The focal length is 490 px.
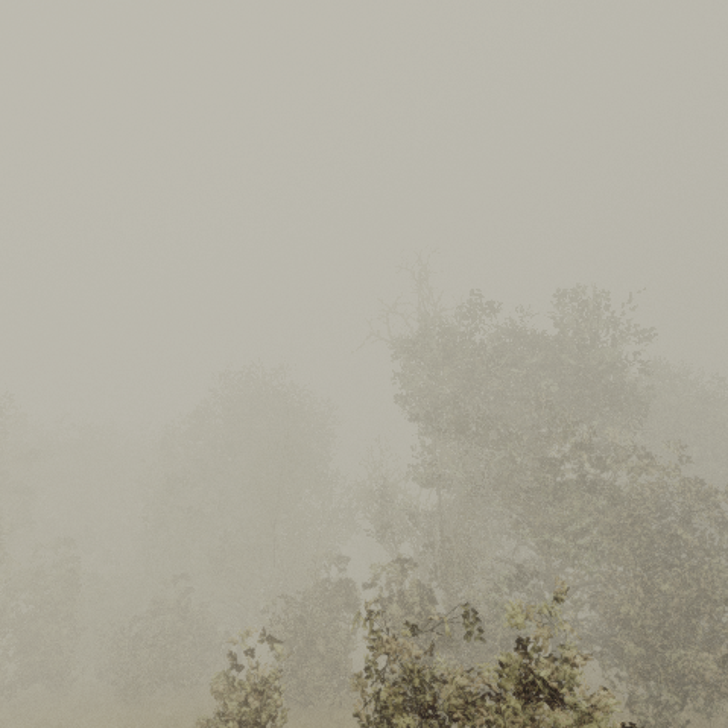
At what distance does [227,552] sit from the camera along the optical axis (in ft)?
85.1

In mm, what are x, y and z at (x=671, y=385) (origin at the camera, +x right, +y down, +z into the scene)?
(16040, 1186, 25922)

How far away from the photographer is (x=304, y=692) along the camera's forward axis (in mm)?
16234

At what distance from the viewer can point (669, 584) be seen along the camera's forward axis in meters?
13.2

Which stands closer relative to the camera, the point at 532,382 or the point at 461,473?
the point at 461,473

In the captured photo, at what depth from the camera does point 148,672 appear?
62.3ft

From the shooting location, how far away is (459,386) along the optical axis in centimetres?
1724

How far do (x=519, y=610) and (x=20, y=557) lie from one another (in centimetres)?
3457

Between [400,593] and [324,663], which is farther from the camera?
[324,663]

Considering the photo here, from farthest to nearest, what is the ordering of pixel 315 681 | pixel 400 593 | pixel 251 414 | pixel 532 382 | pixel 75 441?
pixel 75 441
pixel 251 414
pixel 532 382
pixel 315 681
pixel 400 593

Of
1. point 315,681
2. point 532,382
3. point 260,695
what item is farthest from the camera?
point 532,382

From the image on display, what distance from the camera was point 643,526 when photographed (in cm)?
1356

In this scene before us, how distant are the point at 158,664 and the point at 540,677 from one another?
804 inches

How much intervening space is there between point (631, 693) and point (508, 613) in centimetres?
1110

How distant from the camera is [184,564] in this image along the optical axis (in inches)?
1179

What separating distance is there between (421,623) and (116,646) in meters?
14.1

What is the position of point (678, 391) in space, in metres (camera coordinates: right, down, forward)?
(16.30, 1.49, 25.71)

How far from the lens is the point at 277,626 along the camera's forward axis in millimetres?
16884

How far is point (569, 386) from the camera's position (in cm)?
1685

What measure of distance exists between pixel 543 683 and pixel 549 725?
373mm

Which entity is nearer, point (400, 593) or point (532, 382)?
point (400, 593)
